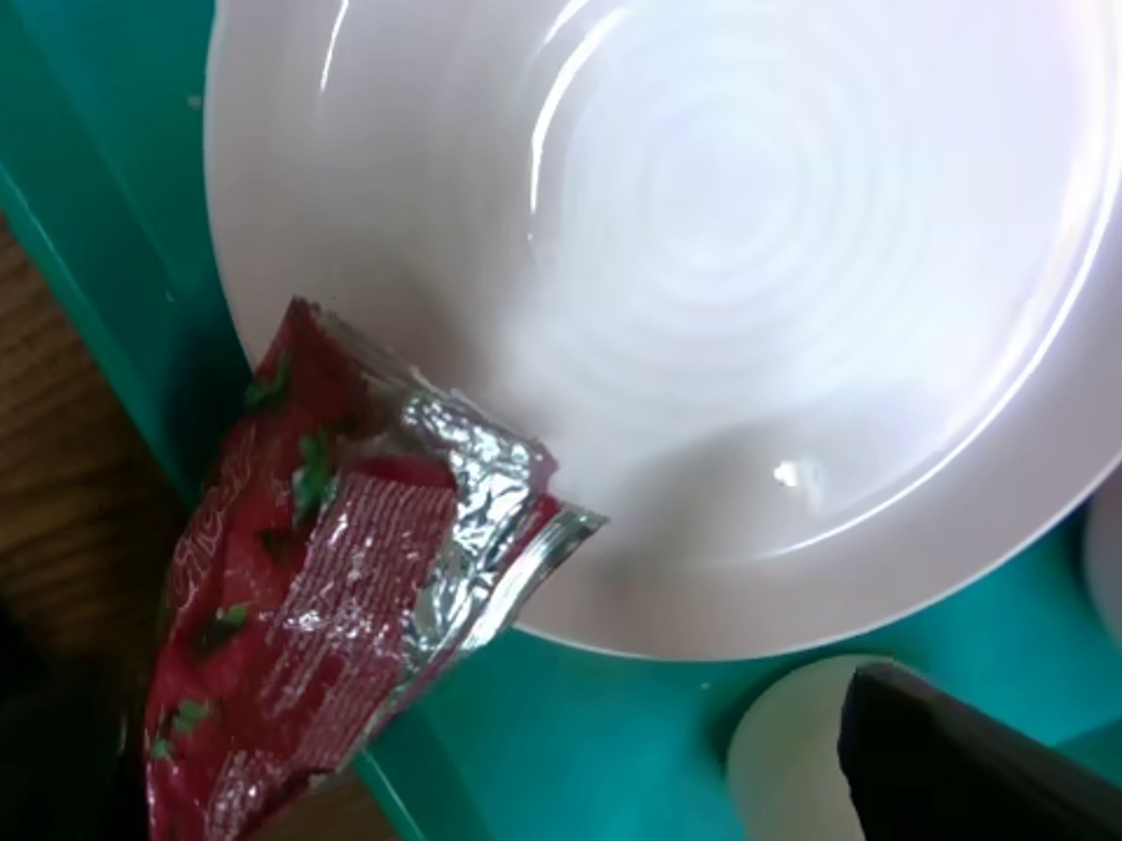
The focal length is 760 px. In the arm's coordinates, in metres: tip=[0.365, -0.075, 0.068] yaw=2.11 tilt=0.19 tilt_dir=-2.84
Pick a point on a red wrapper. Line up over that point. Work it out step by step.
Red wrapper: at (379, 533)
Where the gripper would land: (469, 577)
Error right in the image ≈ -0.015 m
Error up in the image ≈ 0.009 m
Image right, in the arm's axes = (cos(yaw), sin(yaw)) = (cos(2.11), sin(2.11)) = (-0.513, 0.858)
Image up, in the arm's axes = (-sin(yaw), cos(yaw)) = (-0.858, -0.513)
Move = error right × image right + error up × image up = -0.015 × (-0.513, 0.858) + 0.009 × (-0.858, -0.513) = (0.000, -0.017) m
New position = tip + move = (0.365, -0.075) + (0.000, -0.017) = (0.365, -0.092) m
Distance to move = √(0.000² + (-0.017)²) = 0.017 m
Lined up already (within 0.02 m)? 0.017 < 0.02, so yes
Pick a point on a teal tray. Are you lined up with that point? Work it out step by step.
Teal tray: at (562, 744)
Where the gripper would land: (469, 577)
Error right in the image ≈ 0.024 m
Error up in the image ≈ -0.069 m
Image right, in the arm's axes = (cos(yaw), sin(yaw)) = (cos(2.11), sin(2.11)) = (-0.513, 0.858)
Image up, in the arm's axes = (-sin(yaw), cos(yaw)) = (-0.858, -0.513)
Move = error right × image right + error up × image up = 0.024 × (-0.513, 0.858) + (-0.069) × (-0.858, -0.513) = (0.047, 0.056) m
New position = tip + move = (0.365, -0.075) + (0.047, 0.056) = (0.412, -0.019) m
Distance to move = √(0.047² + 0.056²) = 0.073 m
Lined up (within 0.02 m)? 0.073 ≥ 0.02, so no
